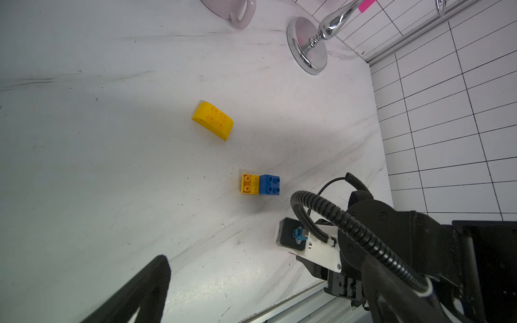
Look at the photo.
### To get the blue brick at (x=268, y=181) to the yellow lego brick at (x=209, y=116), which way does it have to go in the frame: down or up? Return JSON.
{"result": "up"}

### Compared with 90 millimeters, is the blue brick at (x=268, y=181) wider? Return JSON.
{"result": false}

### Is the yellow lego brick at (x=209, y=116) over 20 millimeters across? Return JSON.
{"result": true}

